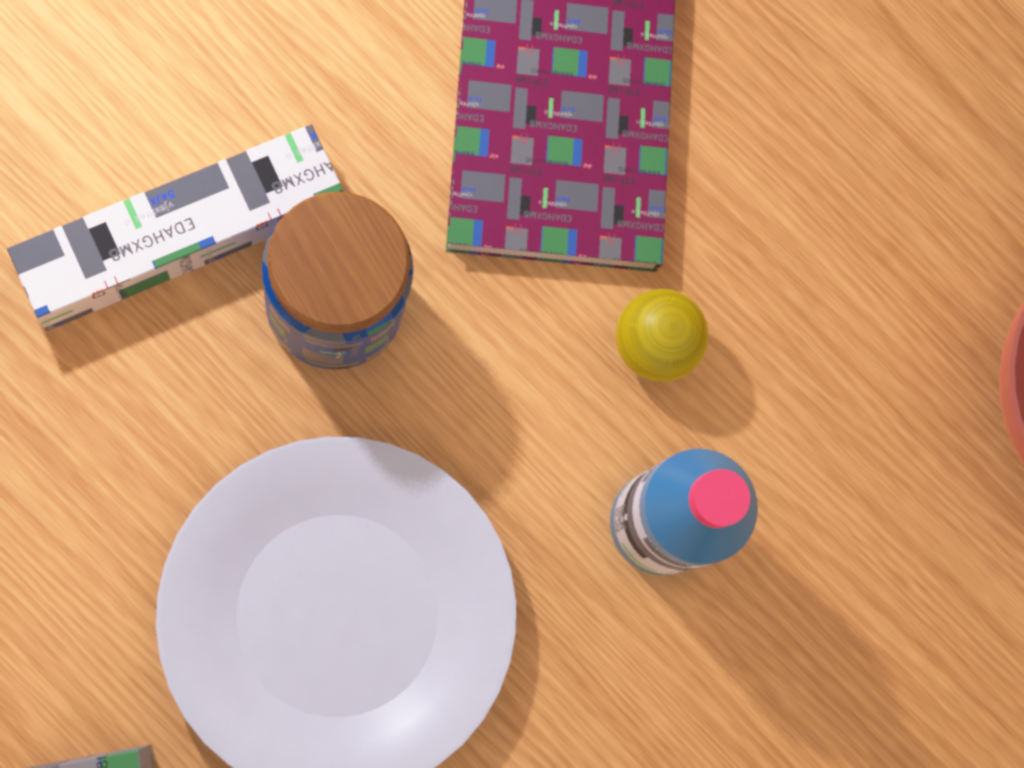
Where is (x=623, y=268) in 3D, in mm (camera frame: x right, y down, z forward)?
(71, -73, 1003)

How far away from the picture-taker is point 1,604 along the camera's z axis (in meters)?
0.918

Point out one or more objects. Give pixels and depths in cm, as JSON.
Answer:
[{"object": "plate", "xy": [336, 610], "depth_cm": 93.9}, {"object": "bottle", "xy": [684, 513], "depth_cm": 85.4}]

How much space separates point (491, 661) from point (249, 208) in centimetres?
30.3

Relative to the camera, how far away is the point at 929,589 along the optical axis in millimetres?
993

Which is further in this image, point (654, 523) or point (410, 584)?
point (410, 584)

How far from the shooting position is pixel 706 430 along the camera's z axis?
99.2 centimetres

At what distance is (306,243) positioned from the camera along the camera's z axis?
869 mm

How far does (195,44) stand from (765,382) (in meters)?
0.416

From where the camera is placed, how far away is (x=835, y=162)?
3.399ft

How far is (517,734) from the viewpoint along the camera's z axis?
944mm

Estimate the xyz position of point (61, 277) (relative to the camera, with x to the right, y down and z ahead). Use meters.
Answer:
(-0.261, -0.062, 0.919)

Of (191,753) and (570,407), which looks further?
(570,407)

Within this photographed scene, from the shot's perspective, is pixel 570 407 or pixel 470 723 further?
pixel 570 407

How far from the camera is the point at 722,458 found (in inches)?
34.63

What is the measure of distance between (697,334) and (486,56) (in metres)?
0.222

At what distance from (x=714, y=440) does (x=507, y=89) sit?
25.5 centimetres

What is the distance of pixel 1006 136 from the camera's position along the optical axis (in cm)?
105.5
